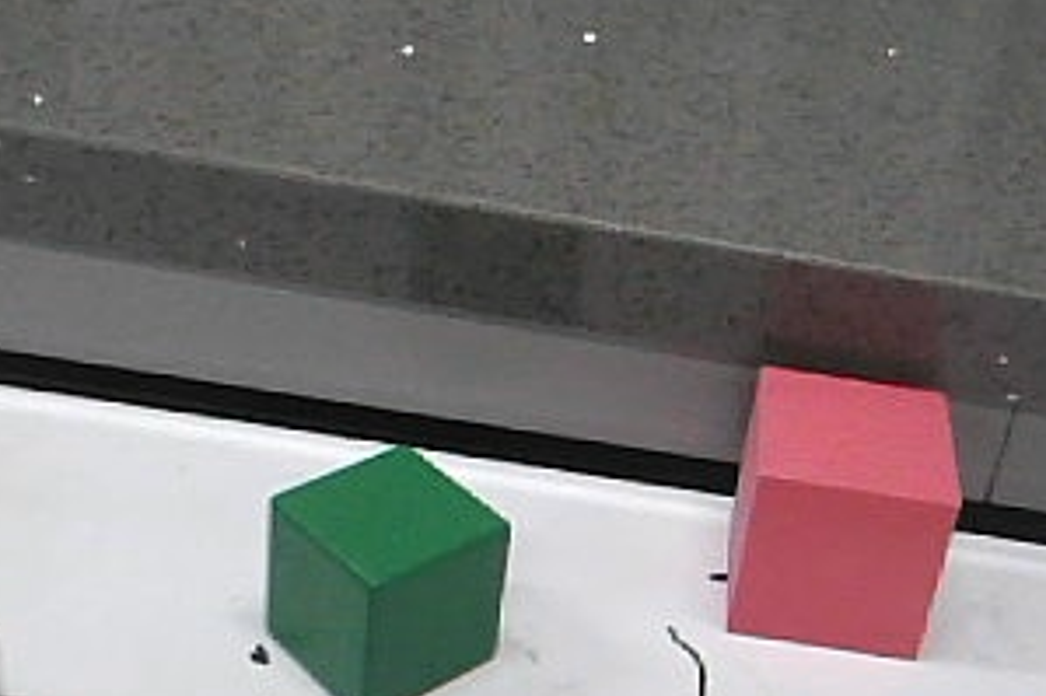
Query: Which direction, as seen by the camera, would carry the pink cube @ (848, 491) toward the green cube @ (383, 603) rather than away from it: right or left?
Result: left
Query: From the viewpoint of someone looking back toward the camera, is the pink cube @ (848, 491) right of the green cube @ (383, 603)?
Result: no
